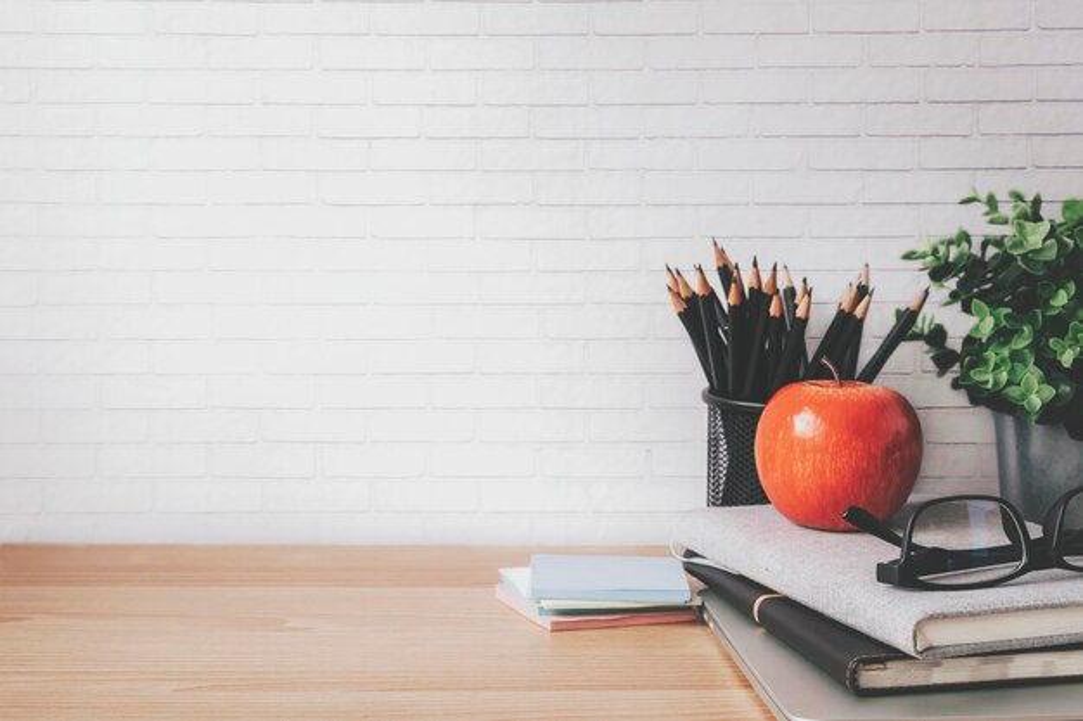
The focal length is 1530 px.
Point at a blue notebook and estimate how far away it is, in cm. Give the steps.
Pixel: (608, 578)
Endpoints: (531, 574), (687, 581)
Size in pixels = sqrt((687 - 531)**2 + (581 - 574)**2) = 156 px
Physical size ~ 7.7 cm
Distance = focal length * physical size / size in pixels = 1530 * 7.7 / 156 = 75.5 cm
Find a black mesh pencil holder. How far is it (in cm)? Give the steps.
Pixel: (732, 452)
Endpoints: (729, 400), (736, 504)
Size in pixels = sqrt((736 - 729)**2 + (504 - 400)**2) = 104 px
Physical size ~ 5.7 cm
Distance = focal length * physical size / size in pixels = 1530 * 5.7 / 104 = 83.9 cm
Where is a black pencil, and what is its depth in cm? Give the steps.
Pixel: (756, 336)
Endpoints: (748, 400), (772, 268)
Size in pixels = sqrt((772 - 748)**2 + (400 - 268)**2) = 134 px
Physical size ~ 7.1 cm
Distance = focal length * physical size / size in pixels = 1530 * 7.1 / 134 = 81.1 cm
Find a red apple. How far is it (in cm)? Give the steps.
Pixel: (838, 452)
Endpoints: (756, 457), (921, 445)
Size in pixels = sqrt((921 - 756)**2 + (457 - 445)**2) = 165 px
Physical size ~ 7.9 cm
Distance = focal length * physical size / size in pixels = 1530 * 7.9 / 165 = 73.3 cm
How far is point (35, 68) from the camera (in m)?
0.91
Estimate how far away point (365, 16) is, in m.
0.91
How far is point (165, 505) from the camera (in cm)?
92.8
